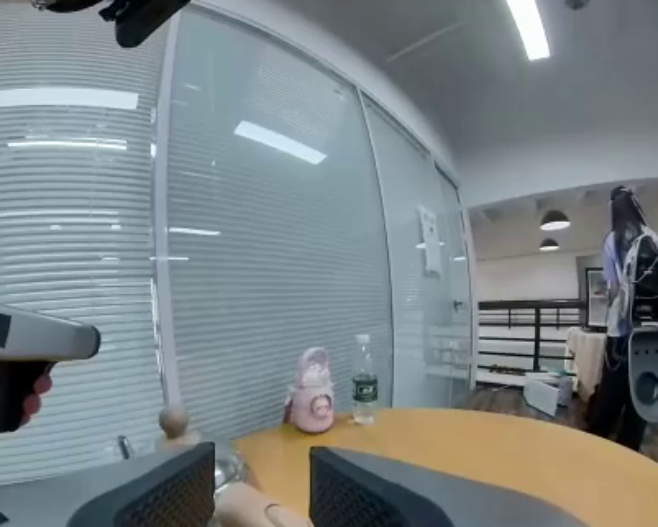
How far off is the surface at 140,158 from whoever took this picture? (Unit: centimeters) Around 53.6 centimeters.
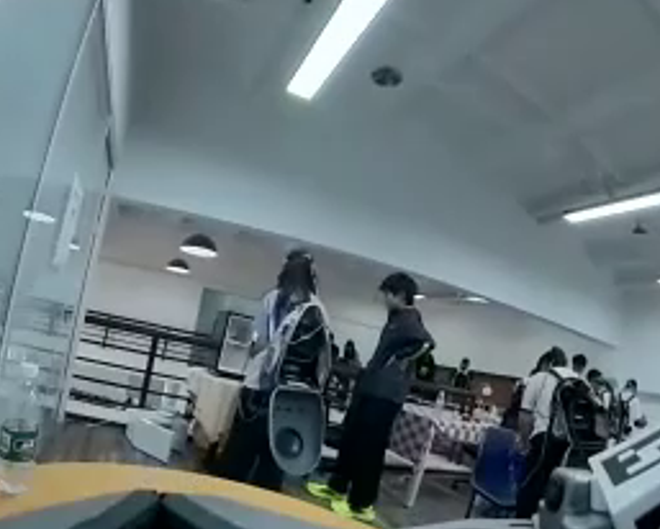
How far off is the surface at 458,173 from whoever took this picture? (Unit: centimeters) Around 508.8 centimeters.
